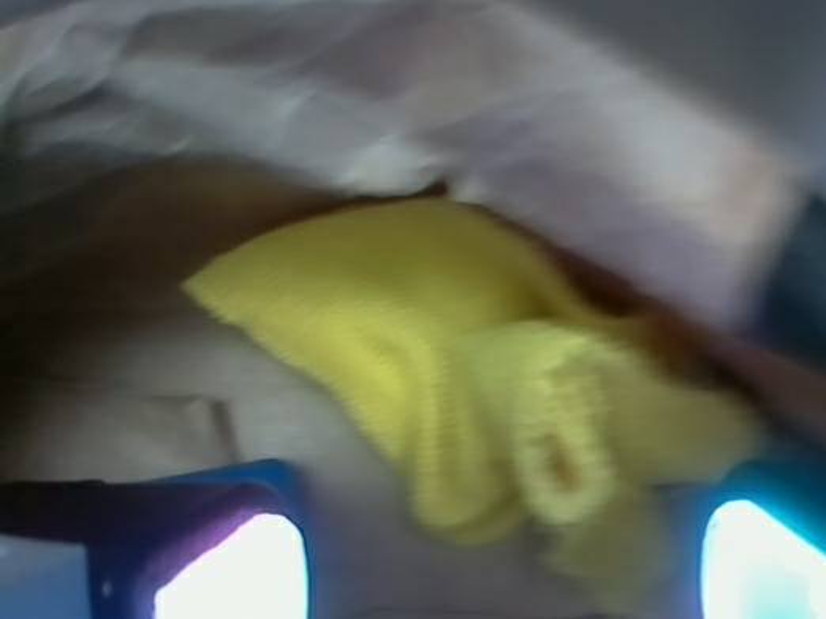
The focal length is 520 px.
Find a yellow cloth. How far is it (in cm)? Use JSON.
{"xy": [518, 404], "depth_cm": 8.3}
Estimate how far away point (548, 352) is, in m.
0.080
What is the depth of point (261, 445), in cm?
13.5
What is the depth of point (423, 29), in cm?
6.1
